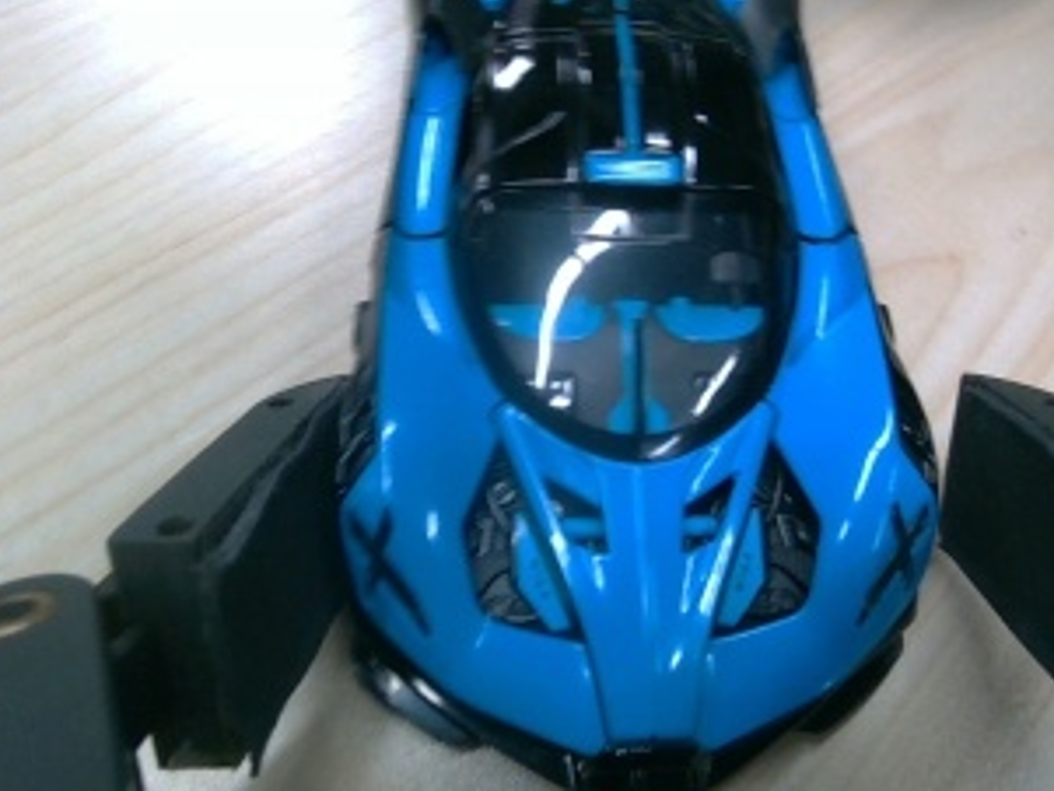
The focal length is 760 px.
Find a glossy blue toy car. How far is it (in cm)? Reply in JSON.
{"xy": [639, 467], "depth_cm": 7.6}
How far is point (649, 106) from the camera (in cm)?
8.7
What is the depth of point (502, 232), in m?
0.084
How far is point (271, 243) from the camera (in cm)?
12.7
